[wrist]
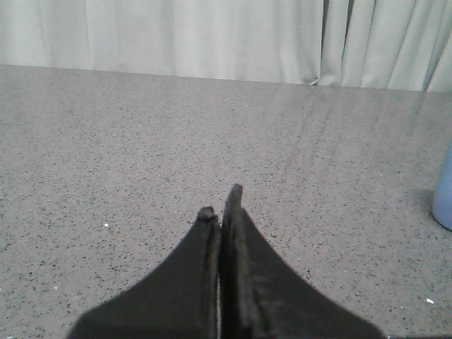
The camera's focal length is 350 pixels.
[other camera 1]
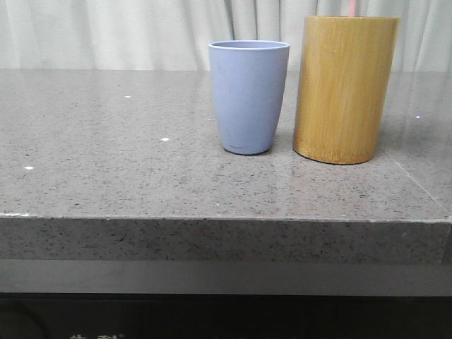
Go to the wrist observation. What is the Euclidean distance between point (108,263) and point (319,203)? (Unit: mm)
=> 243
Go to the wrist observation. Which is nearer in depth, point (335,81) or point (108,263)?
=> point (108,263)
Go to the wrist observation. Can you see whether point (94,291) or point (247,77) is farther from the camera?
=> point (247,77)
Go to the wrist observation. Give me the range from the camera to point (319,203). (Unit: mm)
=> 415
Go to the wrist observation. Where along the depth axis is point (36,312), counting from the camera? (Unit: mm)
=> 264
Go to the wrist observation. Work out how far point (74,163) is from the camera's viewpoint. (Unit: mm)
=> 445
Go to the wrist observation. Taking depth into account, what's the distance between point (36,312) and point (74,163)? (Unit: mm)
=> 217
